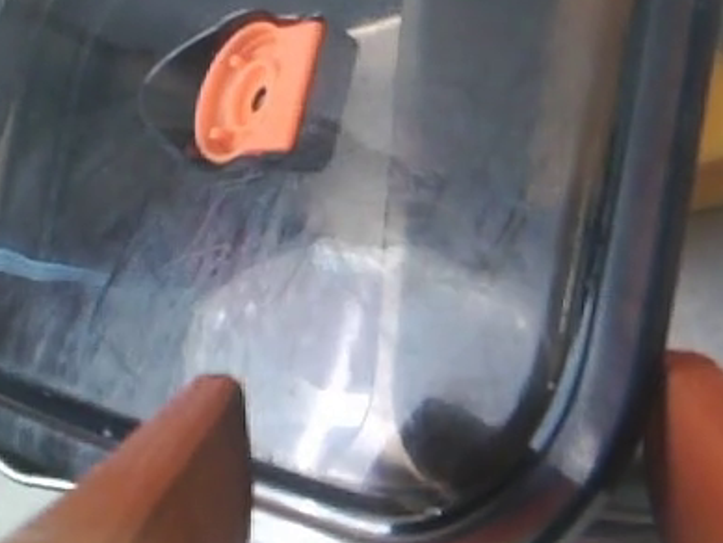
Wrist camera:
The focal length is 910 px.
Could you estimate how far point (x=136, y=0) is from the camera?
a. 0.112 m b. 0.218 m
b

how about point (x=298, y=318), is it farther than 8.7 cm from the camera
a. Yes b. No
a

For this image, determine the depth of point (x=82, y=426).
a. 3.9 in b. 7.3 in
b

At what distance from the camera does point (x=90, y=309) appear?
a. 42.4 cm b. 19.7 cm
b

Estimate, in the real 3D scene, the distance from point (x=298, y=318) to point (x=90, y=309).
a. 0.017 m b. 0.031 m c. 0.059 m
c

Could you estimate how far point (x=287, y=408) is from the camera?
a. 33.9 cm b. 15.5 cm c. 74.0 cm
b

